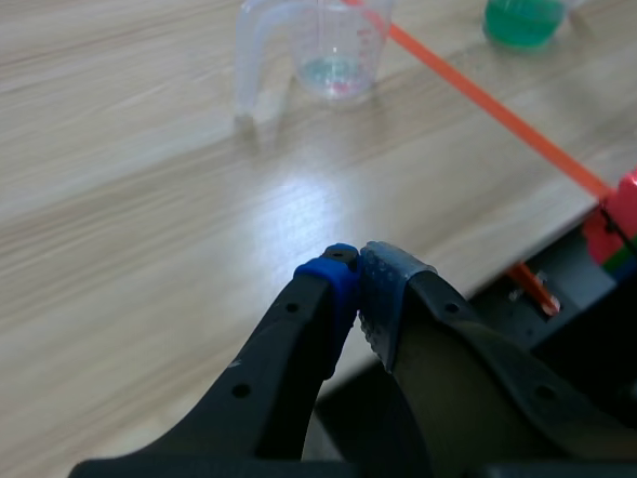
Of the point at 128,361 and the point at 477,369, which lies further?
the point at 128,361

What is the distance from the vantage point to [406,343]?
0.101 meters

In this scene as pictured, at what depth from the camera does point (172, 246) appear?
278mm

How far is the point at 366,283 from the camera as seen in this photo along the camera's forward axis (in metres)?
0.122

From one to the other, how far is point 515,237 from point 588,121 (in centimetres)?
16.3

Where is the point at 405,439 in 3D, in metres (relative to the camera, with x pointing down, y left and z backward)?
(0.208, -0.089, -0.433)

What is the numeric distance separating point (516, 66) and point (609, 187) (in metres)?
0.158

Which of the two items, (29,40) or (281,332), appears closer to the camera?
(281,332)

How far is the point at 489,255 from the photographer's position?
284 mm

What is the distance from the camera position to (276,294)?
10.26 inches

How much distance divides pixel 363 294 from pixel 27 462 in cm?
19.6

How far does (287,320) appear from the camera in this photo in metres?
0.088

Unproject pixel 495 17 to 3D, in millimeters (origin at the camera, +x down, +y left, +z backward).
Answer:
(-223, -179, -425)

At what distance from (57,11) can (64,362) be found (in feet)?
1.236

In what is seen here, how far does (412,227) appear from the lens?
0.294m

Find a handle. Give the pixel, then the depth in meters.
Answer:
(247, 52), 0.313 meters

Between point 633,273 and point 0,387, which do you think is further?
point 633,273

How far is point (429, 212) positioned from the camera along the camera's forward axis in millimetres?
302
